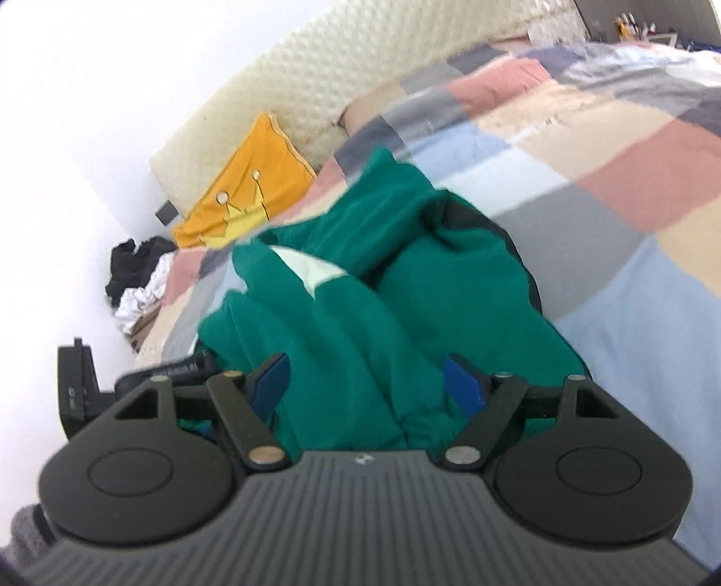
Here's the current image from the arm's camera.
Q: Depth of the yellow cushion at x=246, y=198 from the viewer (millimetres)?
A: ~1022 mm
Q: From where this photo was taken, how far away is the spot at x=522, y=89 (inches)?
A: ~24.4 in
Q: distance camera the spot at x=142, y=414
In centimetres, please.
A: ~6.8 cm
